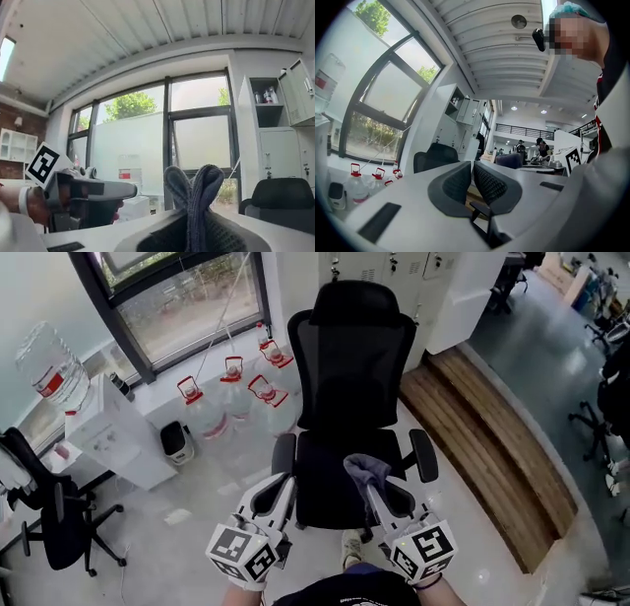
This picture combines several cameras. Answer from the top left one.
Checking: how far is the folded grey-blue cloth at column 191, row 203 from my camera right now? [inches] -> 3.2 inches
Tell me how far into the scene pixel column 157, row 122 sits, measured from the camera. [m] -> 1.958 metres
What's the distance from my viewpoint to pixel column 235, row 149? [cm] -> 126.2 centimetres
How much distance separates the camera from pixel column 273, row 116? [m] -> 0.768 metres
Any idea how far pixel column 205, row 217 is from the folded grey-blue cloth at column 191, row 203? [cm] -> 1.7 centimetres
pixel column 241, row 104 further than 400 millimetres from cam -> Yes
